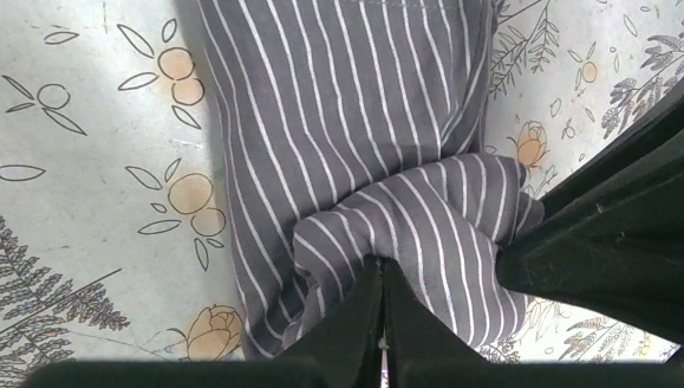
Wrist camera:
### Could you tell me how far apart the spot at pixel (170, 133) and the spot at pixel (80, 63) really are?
1.1 in

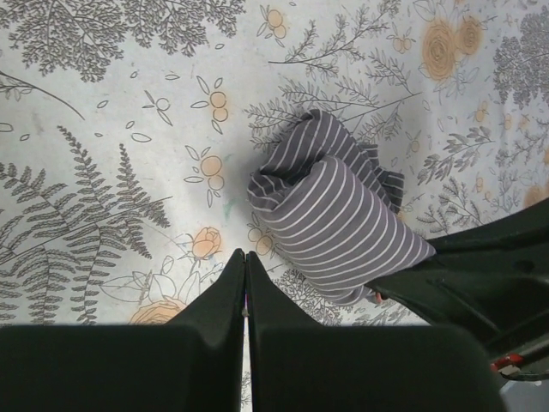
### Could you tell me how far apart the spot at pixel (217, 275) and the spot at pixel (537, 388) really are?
17.6 in

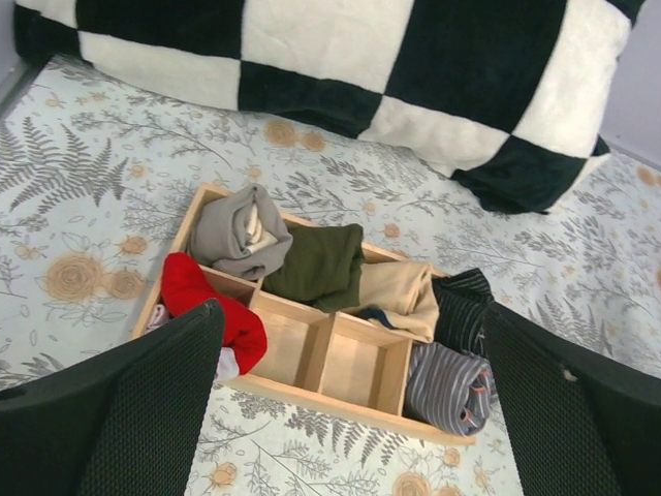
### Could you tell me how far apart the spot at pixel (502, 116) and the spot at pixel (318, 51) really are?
7.9 in

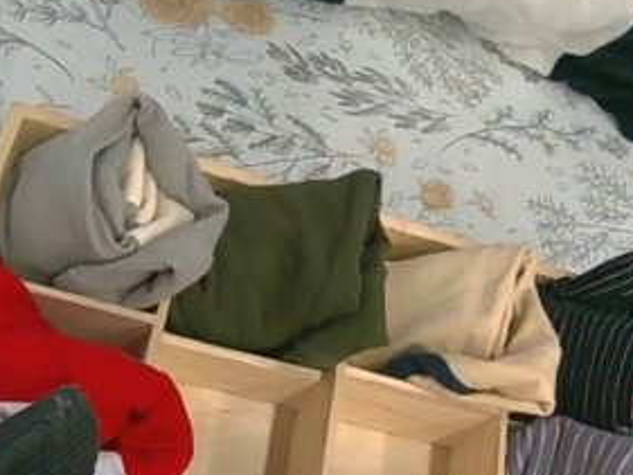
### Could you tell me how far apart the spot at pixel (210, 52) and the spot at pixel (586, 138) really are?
9.0 in

